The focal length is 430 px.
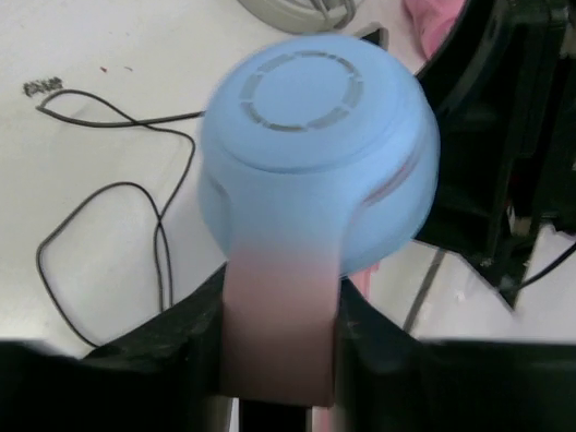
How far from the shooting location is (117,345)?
3.08 inches

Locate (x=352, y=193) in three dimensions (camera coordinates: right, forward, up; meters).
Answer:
(0.018, 0.115, 0.006)

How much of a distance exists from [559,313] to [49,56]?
642mm

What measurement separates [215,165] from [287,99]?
29 mm

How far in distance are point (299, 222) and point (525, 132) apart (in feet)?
0.29

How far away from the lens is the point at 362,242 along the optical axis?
12.4 cm

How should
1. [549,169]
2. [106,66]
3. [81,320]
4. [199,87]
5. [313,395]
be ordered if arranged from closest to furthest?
[313,395]
[549,169]
[81,320]
[106,66]
[199,87]

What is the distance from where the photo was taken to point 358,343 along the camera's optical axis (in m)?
0.08

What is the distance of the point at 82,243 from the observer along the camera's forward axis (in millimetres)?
323

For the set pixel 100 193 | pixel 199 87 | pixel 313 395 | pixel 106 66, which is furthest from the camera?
pixel 199 87

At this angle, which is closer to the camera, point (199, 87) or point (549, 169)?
point (549, 169)

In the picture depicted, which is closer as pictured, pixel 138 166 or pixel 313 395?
pixel 313 395

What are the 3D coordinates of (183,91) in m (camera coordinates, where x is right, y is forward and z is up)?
(-0.094, 0.393, 0.113)

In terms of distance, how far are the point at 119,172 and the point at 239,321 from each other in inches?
11.03

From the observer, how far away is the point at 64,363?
3.9 centimetres

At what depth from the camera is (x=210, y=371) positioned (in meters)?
0.08

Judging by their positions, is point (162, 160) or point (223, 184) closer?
point (223, 184)

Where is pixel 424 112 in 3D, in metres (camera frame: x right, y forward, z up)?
(0.042, 0.129, 0.031)

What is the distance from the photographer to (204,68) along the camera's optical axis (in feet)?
1.34

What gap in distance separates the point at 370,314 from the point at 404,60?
20.12 inches

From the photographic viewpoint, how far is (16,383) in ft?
0.11

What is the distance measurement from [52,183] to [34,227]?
1.40 inches

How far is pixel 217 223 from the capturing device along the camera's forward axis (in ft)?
0.42
